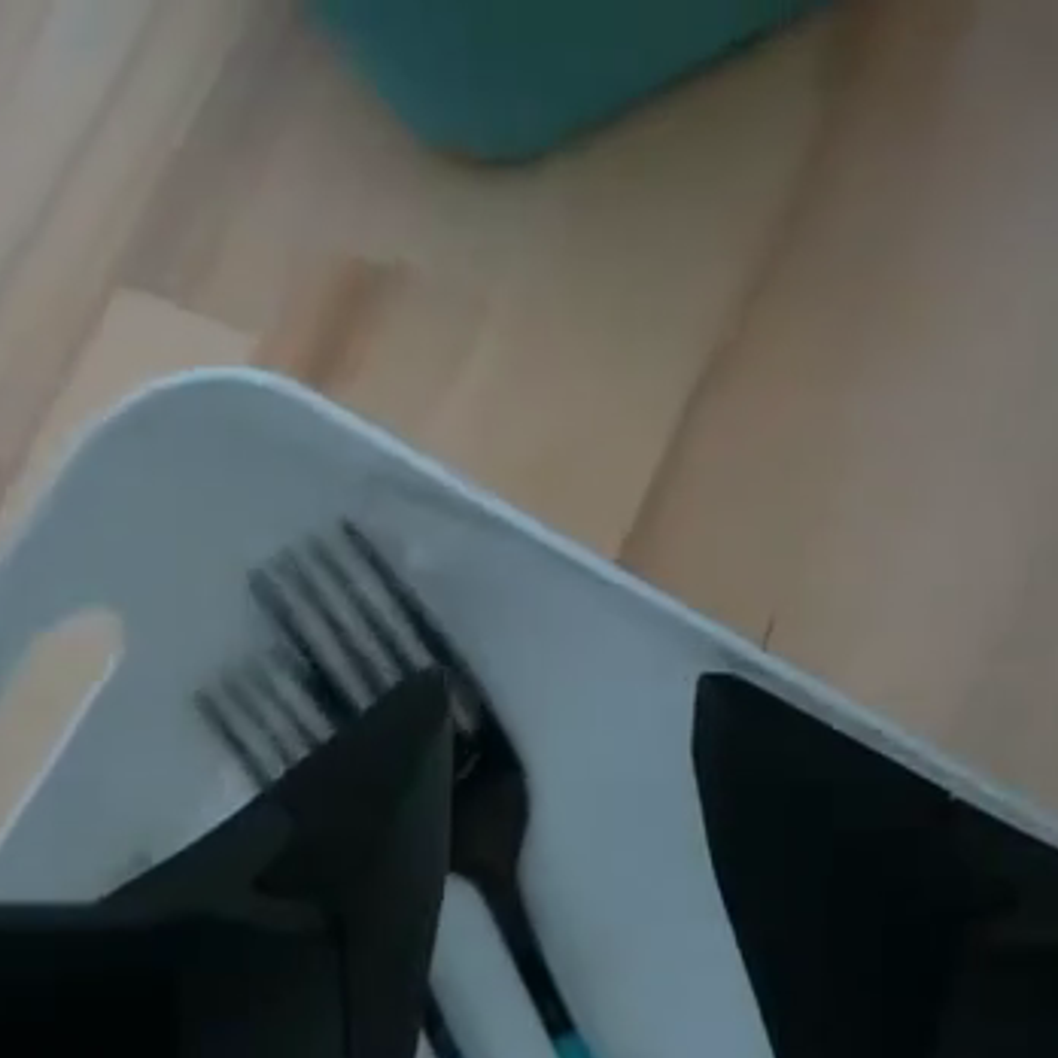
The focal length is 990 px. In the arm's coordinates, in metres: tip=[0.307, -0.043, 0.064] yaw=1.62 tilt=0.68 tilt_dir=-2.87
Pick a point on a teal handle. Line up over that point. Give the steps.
Teal handle: at (570, 1047)
Where the gripper would land: (631, 784)
Error right in the picture ≈ -0.013 m
Error up in the picture ≈ -0.044 m
Picture right, in the arm's axes = (cos(yaw), sin(yaw)) = (cos(1.62), sin(1.62)) = (-0.049, 0.999)
Picture up, in the arm's axes = (-sin(yaw), cos(yaw)) = (-0.999, -0.049)
Move = error right × picture right + error up × picture up = -0.013 × (-0.049, 0.999) + (-0.044) × (-0.999, -0.049) = (0.045, -0.011) m
New position = tip + move = (0.307, -0.043) + (0.045, -0.011) = (0.352, -0.054) m
Length of the move = √(0.045² + (-0.011)²) = 0.046 m
Already lined up (within 0.02 m)? 0.046 ≥ 0.02, so no
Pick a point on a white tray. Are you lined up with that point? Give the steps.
White tray: at (603, 664)
Where the gripper would land: (631, 784)
Error right in the picture ≈ -0.005 m
Error up in the picture ≈ 0.022 m
Picture right, in the arm's axes = (cos(yaw), sin(yaw)) = (cos(1.62), sin(1.62)) = (-0.049, 0.999)
Picture up, in the arm's axes = (-sin(yaw), cos(yaw)) = (-0.999, -0.049)
Move = error right × picture right + error up × picture up = -0.005 × (-0.049, 0.999) + 0.022 × (-0.999, -0.049) = (-0.022, -0.006) m
New position = tip + move = (0.307, -0.043) + (-0.022, -0.006) = (0.285, -0.049) m
Length of the move = √((-0.022)² + (-0.006)²) = 0.023 m
Lined up (within 0.02 m)? 0.023 ≥ 0.02, so no
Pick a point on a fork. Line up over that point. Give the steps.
Fork: at (348, 639)
Where the gripper would land: (631, 784)
Error right in the picture ≈ -0.054 m
Error up in the picture ≈ 0.028 m
Picture right, in the arm's axes = (cos(yaw), sin(yaw)) = (cos(1.62), sin(1.62)) = (-0.049, 0.999)
Picture up, in the arm's axes = (-sin(yaw), cos(yaw)) = (-0.999, -0.049)
Move = error right × picture right + error up × picture up = -0.054 × (-0.049, 0.999) + 0.028 × (-0.999, -0.049) = (-0.025, -0.055) m
New position = tip + move = (0.307, -0.043) + (-0.025, -0.055) = (0.282, -0.098) m
Length of the move = √((-0.025)² + (-0.055)²) = 0.060 m
Already lined up (within 0.02 m)? 0.060 ≥ 0.02, so no
